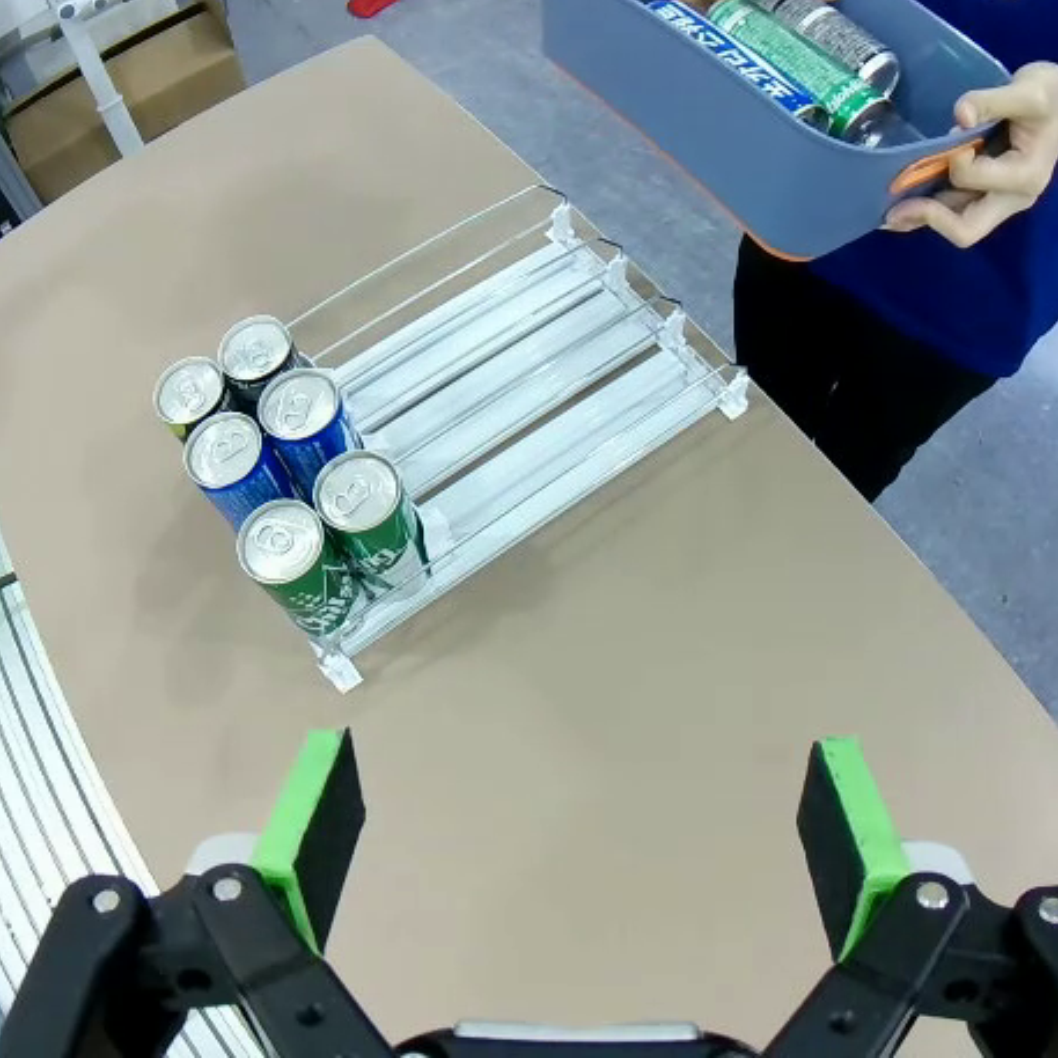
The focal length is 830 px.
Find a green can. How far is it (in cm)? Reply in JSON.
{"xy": [285, 554], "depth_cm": 45.1}
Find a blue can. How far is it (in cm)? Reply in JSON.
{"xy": [234, 466], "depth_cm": 47.2}
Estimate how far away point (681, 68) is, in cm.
40.0
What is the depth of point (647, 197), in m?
1.884
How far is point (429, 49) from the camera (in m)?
2.110
